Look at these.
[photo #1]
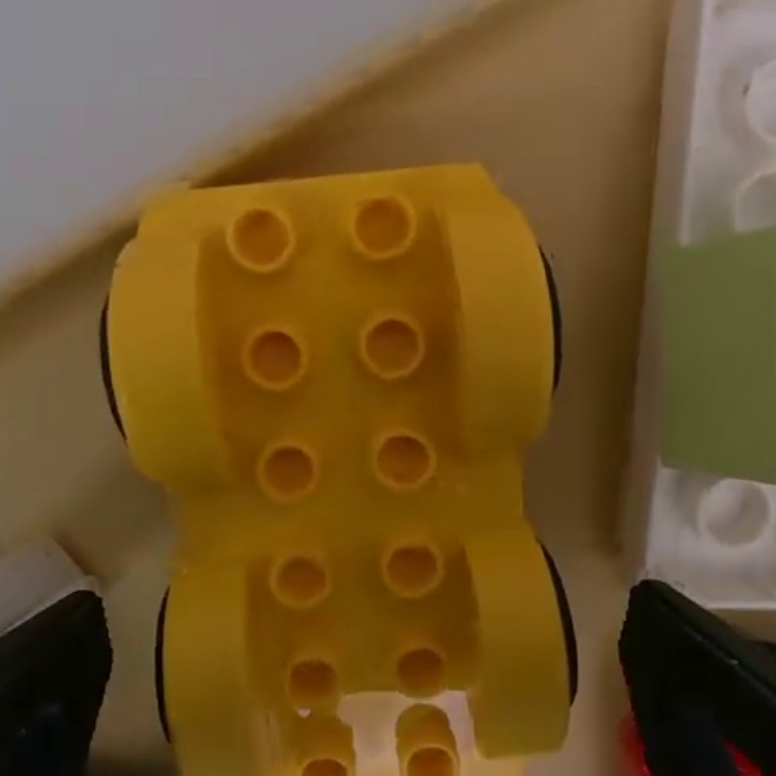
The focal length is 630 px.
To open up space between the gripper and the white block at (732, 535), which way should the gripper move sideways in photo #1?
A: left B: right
A
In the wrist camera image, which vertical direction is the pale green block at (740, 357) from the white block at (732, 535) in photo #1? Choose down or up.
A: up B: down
A
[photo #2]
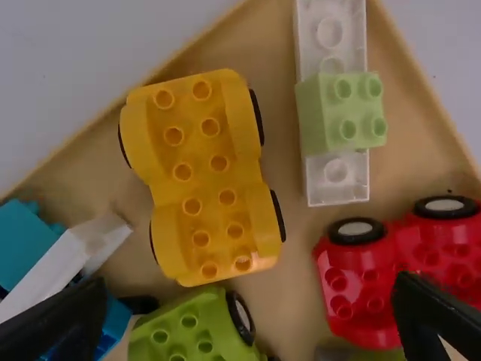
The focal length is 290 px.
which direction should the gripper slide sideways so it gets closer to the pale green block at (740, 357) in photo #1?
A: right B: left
A
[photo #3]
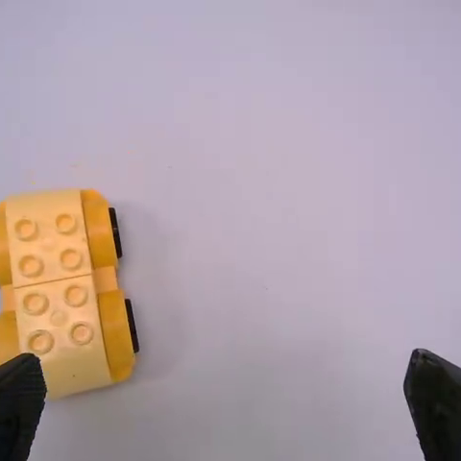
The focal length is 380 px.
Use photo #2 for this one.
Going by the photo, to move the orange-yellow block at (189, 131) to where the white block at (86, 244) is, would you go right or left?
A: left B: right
A
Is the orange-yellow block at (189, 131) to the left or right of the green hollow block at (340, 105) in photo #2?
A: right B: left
B
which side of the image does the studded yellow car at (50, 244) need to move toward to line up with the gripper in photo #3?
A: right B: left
A
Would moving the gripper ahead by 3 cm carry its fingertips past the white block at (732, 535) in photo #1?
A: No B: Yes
B
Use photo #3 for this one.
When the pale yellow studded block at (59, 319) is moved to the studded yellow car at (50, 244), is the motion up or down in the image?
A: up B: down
A
